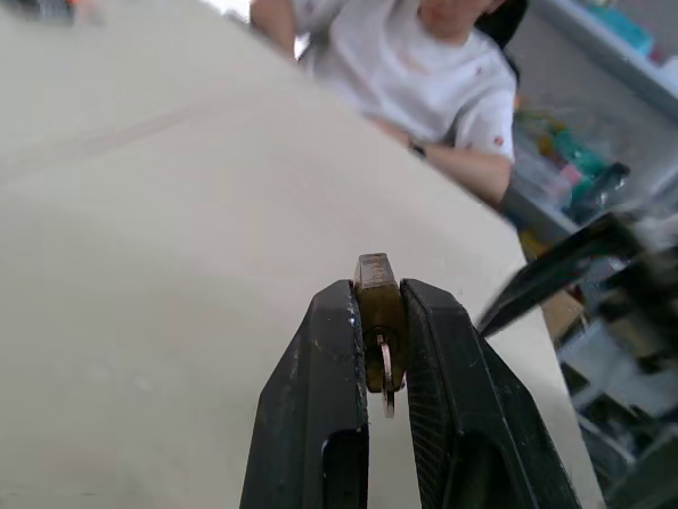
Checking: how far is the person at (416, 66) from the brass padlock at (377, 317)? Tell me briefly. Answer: Somewhere around 900mm.
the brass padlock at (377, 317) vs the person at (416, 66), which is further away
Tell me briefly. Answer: The person.
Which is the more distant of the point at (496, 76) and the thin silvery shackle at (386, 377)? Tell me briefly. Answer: The more distant is the point at (496, 76).
